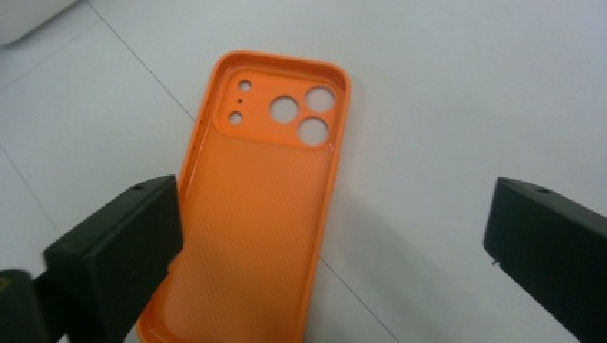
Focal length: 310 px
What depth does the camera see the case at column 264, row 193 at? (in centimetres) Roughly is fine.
approximately 16cm
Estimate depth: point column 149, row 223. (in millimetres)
approximately 74mm
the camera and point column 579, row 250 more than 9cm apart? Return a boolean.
false
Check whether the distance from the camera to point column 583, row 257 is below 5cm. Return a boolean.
false
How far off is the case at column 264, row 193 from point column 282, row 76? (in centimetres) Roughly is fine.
approximately 7cm
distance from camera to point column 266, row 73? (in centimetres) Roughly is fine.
approximately 18cm
